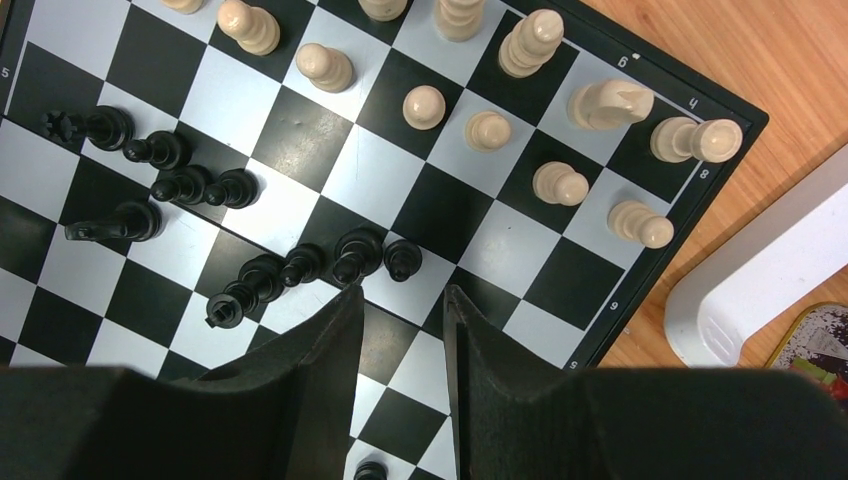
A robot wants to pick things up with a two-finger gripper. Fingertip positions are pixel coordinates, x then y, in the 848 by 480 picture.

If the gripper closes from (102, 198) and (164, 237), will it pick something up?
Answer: Yes

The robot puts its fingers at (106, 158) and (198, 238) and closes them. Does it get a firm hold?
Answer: No

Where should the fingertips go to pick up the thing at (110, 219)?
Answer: [[106, 249], [157, 192]]

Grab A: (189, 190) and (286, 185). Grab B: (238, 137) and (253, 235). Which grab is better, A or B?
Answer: B

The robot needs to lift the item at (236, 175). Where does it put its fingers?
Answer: [[236, 154], [236, 224]]

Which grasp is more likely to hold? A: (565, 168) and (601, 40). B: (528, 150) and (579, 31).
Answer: A

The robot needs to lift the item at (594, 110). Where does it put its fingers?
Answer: [[590, 54], [599, 157]]

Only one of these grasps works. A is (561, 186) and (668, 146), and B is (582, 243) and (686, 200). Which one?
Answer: B

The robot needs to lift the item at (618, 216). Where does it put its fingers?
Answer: [[608, 260], [653, 176]]

